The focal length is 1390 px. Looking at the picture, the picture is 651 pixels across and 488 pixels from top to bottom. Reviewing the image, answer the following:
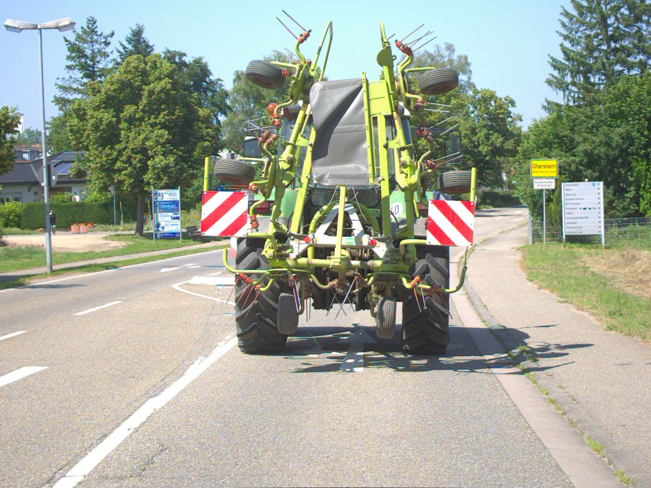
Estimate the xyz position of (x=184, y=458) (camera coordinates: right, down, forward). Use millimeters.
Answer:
(-888, 1347, 8833)

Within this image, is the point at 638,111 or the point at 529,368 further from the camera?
the point at 638,111

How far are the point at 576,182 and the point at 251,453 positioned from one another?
1561 inches

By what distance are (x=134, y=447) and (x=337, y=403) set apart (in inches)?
103

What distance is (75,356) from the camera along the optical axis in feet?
49.7

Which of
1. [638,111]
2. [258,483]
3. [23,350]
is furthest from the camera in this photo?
[638,111]

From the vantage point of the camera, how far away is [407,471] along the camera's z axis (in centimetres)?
846

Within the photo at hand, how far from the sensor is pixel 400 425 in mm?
10278

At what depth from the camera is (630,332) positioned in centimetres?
1672

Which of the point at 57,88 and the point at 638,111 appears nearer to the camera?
the point at 57,88

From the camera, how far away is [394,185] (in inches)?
518

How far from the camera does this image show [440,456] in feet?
29.3

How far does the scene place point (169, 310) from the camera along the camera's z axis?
72.4 feet

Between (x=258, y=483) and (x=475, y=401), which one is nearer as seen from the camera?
(x=258, y=483)

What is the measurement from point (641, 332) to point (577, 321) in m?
2.29

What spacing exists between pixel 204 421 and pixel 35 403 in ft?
5.75

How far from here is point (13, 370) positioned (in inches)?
549

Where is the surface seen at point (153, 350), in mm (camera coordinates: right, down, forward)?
(-1948, 1195, 15785)

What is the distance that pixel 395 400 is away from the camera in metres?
11.6

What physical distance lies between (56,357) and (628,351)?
6166 mm

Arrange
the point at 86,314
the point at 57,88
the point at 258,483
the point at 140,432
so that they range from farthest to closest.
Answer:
the point at 57,88 → the point at 86,314 → the point at 140,432 → the point at 258,483

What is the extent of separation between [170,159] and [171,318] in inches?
2000

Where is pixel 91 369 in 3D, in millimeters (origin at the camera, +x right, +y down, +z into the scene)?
(-2346, 1253, 14031)
